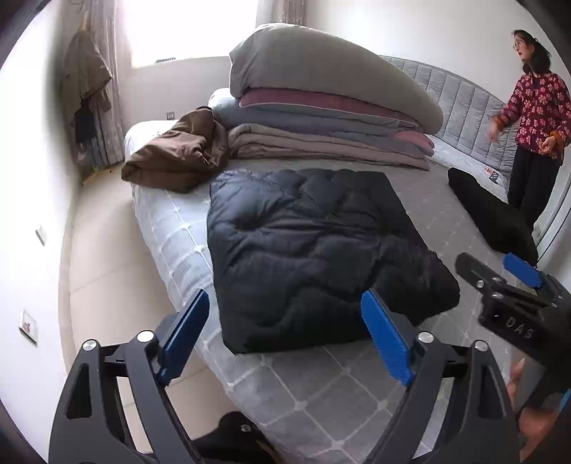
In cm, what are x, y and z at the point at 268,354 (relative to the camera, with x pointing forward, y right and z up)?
(23.4, -2.0, -14.5)

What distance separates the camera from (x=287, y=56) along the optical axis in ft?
1.417

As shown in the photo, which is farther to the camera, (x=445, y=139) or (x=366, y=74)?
(x=445, y=139)

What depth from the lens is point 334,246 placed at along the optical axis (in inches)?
9.13

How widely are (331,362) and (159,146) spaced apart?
54.4 cm

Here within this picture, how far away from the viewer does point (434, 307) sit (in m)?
0.206

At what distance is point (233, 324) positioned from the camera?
0.632 ft

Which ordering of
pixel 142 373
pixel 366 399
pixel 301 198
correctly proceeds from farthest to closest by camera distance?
pixel 301 198
pixel 366 399
pixel 142 373

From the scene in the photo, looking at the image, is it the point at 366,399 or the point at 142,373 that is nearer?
the point at 142,373

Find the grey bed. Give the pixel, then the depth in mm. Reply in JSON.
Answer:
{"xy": [321, 389], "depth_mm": 204}

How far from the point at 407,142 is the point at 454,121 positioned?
1223 mm

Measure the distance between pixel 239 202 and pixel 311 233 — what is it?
0.107 m

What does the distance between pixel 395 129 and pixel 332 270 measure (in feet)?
2.501

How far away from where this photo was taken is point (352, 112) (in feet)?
2.035

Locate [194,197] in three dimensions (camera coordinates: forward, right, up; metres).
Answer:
(0.468, -0.206, 0.082)

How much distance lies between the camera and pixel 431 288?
7.93 inches

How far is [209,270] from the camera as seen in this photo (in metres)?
0.336

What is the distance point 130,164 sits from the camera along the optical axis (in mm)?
430
